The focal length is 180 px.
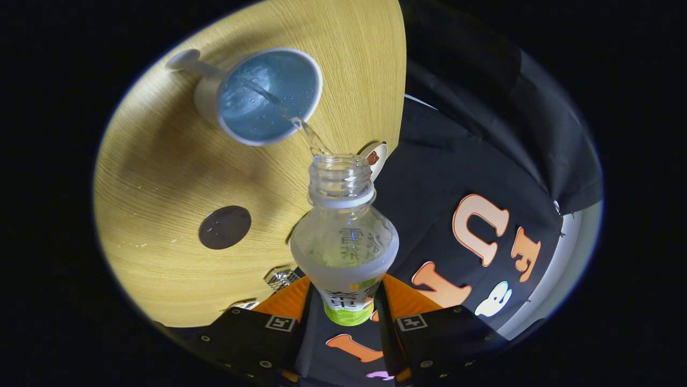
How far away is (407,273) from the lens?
580 mm

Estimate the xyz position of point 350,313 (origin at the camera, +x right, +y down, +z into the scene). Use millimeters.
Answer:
(1, 110, 121)

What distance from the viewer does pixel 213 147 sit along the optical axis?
0.124 meters

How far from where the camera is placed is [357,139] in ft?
1.164

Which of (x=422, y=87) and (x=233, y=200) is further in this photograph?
(x=422, y=87)

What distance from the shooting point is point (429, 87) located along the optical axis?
687 mm

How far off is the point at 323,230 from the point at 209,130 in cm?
14.5

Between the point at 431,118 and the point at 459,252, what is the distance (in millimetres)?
840

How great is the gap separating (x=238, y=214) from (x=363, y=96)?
28.9cm

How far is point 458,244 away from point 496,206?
1.049 ft

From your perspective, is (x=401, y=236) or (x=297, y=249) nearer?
(x=297, y=249)

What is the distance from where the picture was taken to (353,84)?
203mm

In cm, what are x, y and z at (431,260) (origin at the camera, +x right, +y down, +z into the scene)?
(31.4, 26.4, 58.5)

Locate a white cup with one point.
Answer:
(269, 97)

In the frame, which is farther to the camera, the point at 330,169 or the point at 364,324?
the point at 364,324

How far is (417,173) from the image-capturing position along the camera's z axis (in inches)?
29.07

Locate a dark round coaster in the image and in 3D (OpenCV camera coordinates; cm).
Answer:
[224, 227], at (-18.0, 4.4, 20.6)

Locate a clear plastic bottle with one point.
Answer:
(344, 242)

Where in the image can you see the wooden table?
(160, 178)

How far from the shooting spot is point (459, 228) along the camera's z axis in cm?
61.9

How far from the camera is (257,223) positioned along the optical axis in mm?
271
